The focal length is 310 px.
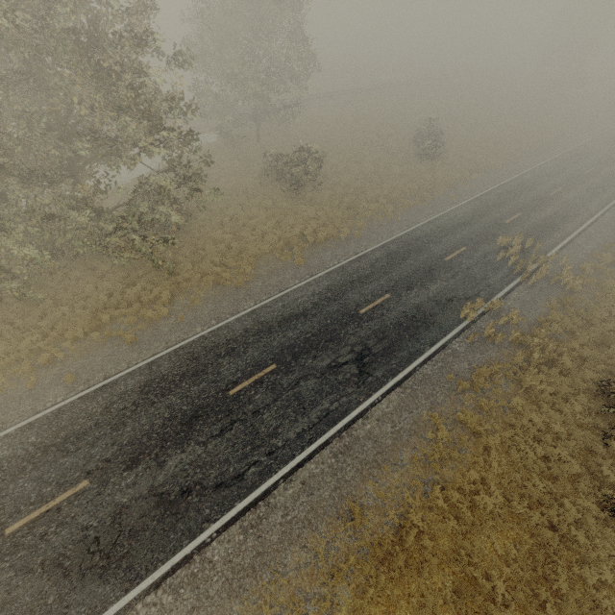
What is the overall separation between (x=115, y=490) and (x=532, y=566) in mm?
13051

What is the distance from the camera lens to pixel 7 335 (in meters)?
13.9

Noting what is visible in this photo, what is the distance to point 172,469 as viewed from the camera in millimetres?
10430

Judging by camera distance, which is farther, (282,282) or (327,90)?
(327,90)

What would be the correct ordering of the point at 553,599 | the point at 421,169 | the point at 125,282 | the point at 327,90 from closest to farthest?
the point at 553,599 < the point at 125,282 < the point at 421,169 < the point at 327,90

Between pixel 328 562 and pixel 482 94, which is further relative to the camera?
pixel 482 94

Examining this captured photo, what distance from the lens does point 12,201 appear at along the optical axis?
41.4 ft

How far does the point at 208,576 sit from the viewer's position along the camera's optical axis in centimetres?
880

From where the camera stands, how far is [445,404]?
12.7 meters

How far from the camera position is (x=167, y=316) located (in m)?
15.5

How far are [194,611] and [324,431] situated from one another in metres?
6.05

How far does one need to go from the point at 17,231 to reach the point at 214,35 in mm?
20653

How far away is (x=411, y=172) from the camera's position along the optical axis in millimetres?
28312

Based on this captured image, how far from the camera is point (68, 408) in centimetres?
1187

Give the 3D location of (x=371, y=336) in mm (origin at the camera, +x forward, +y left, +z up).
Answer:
(14633, -3041, -1395)

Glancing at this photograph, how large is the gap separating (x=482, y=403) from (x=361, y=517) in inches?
266

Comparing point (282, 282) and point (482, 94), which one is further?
point (482, 94)

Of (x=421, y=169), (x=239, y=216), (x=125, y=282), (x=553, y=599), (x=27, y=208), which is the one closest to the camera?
(x=553, y=599)

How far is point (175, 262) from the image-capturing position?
18734 mm

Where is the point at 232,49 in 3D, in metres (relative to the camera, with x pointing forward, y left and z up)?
(24.92, 6.11, 20.91)

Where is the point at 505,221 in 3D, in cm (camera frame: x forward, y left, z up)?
(2231, -1440, 624)
